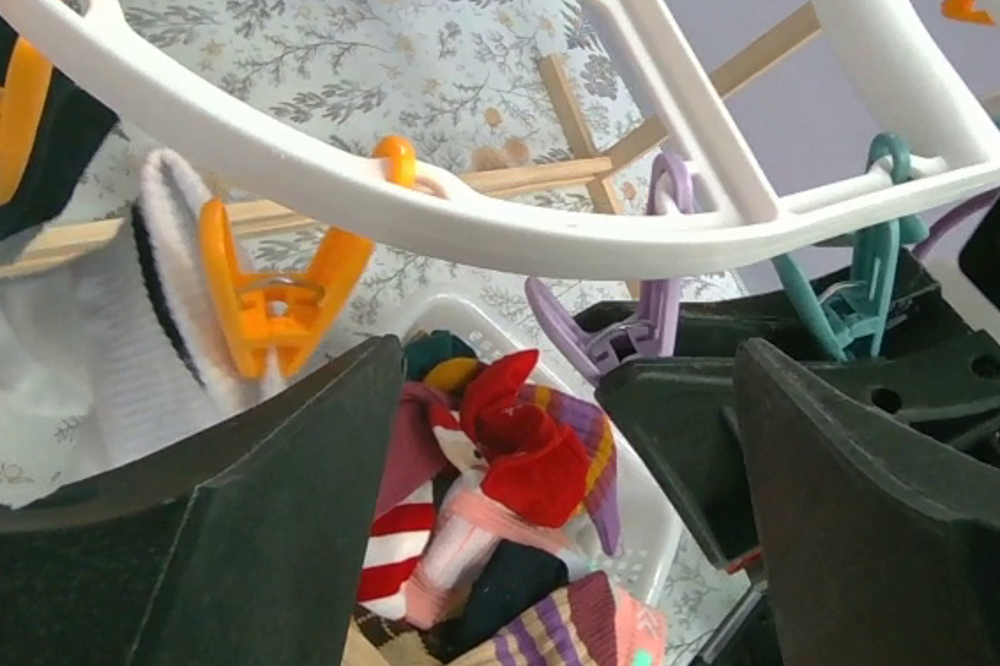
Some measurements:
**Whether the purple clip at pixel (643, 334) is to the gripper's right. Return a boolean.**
True

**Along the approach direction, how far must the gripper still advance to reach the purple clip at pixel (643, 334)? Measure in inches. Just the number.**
0.9

